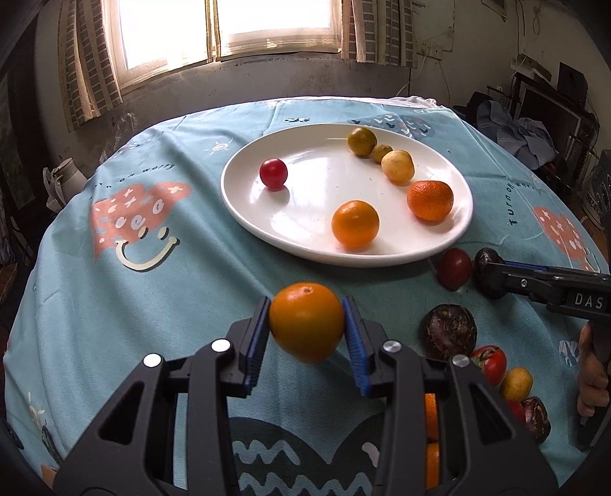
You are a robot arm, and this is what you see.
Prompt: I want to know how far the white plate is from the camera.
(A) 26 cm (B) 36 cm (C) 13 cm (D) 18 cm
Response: (A) 26 cm

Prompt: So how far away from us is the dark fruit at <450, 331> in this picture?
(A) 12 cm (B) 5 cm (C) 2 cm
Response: (A) 12 cm

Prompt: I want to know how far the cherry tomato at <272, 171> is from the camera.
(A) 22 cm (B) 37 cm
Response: (A) 22 cm

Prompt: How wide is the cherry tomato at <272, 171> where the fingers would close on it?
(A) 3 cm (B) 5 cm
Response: (A) 3 cm

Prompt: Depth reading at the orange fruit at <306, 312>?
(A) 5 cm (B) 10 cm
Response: (B) 10 cm

